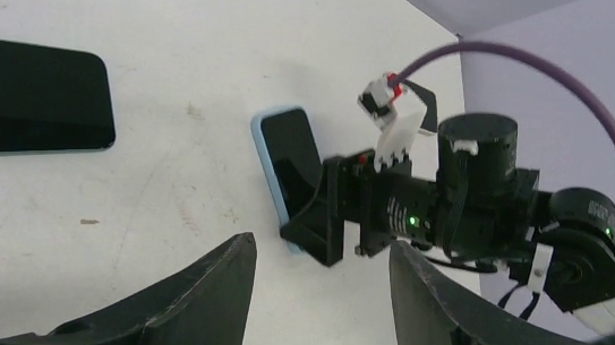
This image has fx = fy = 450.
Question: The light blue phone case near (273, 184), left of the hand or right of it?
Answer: Easy: left.

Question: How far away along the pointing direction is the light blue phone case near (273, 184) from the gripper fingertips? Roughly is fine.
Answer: About 21 cm, forward only.

